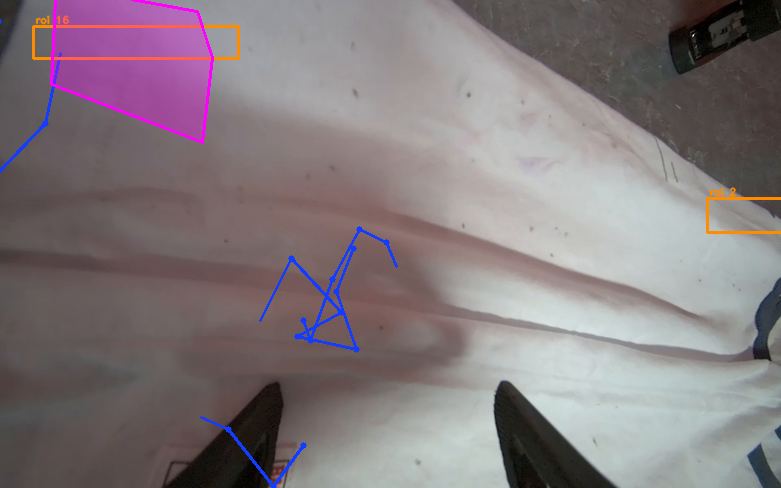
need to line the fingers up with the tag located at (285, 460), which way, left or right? Left for the tag located at (285, 460).
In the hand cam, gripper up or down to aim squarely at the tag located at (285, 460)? It's down.
